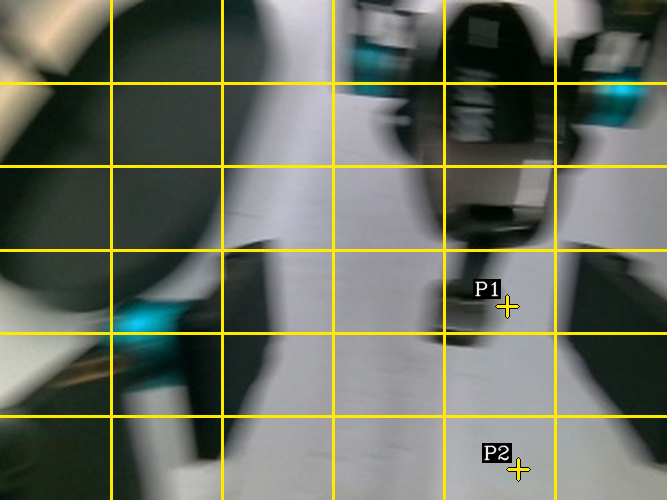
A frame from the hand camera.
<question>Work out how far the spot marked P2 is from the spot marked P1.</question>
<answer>8.1 centimetres.</answer>
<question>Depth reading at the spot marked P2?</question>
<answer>20.0 centimetres.</answer>
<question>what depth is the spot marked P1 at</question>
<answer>24.0 centimetres.</answer>
